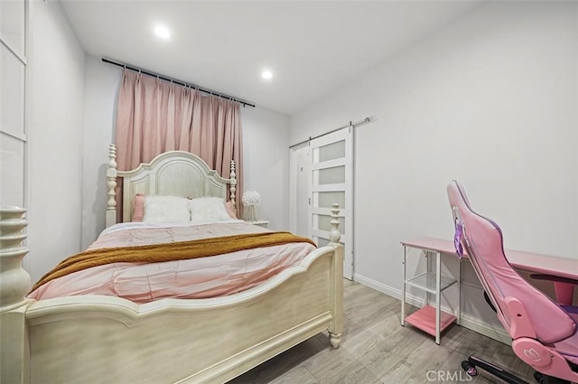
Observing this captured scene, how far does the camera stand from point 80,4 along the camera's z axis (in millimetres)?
1797

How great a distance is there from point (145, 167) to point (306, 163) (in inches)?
96.5

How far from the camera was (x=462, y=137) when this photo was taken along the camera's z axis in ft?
6.09

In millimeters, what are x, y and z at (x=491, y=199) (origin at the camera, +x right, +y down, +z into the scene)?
(1635, 58, 1699)

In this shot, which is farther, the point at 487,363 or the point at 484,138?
the point at 484,138

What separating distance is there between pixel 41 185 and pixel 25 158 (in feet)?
1.04

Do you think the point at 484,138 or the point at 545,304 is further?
the point at 484,138

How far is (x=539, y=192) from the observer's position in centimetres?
150

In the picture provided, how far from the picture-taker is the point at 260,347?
120 cm

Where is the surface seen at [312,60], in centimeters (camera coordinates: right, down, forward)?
(27, -155, 249)

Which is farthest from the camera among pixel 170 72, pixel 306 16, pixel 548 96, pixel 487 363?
pixel 170 72

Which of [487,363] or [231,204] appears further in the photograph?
[231,204]

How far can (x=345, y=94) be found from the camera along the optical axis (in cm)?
298

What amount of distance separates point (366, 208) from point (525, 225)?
4.43 ft

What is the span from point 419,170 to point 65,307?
8.55 feet

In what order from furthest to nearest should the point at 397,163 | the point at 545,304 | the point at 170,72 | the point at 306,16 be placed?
the point at 170,72 > the point at 397,163 > the point at 306,16 > the point at 545,304

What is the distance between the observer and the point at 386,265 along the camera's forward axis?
2.41 metres

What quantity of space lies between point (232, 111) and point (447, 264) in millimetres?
3385

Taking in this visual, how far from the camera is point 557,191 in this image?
1.43 meters

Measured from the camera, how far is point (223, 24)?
6.52 ft

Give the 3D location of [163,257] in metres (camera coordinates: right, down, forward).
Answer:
(-0.64, 0.34, 1.08)

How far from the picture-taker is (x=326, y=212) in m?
3.25

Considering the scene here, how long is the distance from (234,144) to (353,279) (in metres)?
2.68
